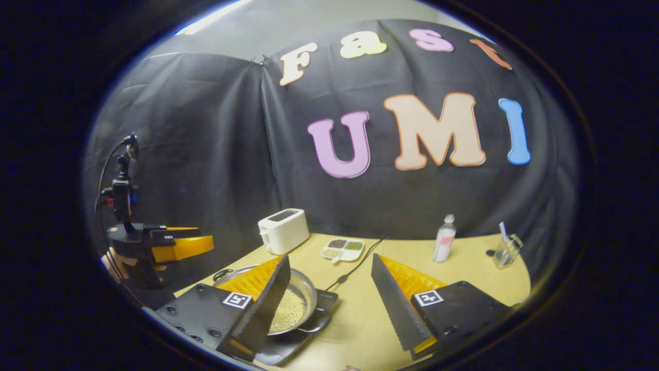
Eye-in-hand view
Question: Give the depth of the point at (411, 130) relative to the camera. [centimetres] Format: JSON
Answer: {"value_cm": 50.7}

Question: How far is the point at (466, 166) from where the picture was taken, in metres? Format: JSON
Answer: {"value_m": 0.446}

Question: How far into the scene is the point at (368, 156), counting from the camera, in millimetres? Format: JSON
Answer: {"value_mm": 605}

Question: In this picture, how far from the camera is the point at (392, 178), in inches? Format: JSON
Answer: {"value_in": 23.2}

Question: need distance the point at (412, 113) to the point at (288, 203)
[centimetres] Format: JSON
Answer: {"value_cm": 74.3}

